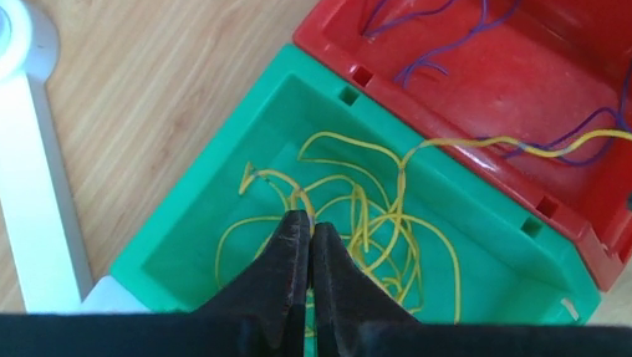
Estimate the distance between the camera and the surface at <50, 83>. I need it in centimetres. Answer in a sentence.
The depth at the surface at <50, 83> is 31.0cm.
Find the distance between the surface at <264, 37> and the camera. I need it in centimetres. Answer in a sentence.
From where the picture was taken, the surface at <264, 37> is about 30.6cm away.
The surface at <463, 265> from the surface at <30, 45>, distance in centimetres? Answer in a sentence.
As the crow flies, the surface at <463, 265> to the surface at <30, 45> is 26.0cm.
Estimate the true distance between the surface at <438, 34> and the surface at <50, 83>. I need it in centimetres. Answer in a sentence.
The direct distance between the surface at <438, 34> and the surface at <50, 83> works out to 22.5cm.
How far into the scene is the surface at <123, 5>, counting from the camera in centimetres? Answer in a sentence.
Looking through the camera, the surface at <123, 5> is about 31.3cm away.
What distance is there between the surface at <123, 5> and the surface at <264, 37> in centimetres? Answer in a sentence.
In the real scene, the surface at <123, 5> and the surface at <264, 37> are separated by 8.7cm, point to point.
